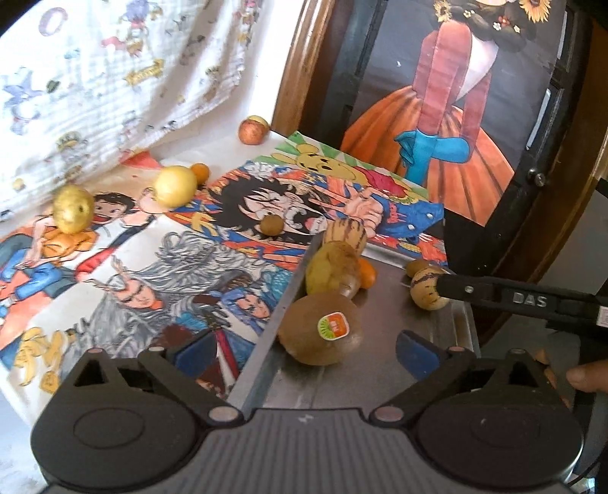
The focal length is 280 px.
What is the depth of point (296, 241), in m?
0.334
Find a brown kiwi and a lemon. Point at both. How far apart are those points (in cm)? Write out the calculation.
Brown kiwi: at (300, 336), depth ≈ 18.5 cm
Lemon: at (72, 205), depth ≈ 20.9 cm
Difference in the image plane ≈ 25.8 cm
Depth difference = 20.9 − 18.5 = 2.4 cm
Distance = √(difference in the image plane² + depth difference²) = √(25.8² + 2.4²) = 25.9 cm
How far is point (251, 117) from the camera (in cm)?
59.8
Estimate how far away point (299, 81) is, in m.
0.585
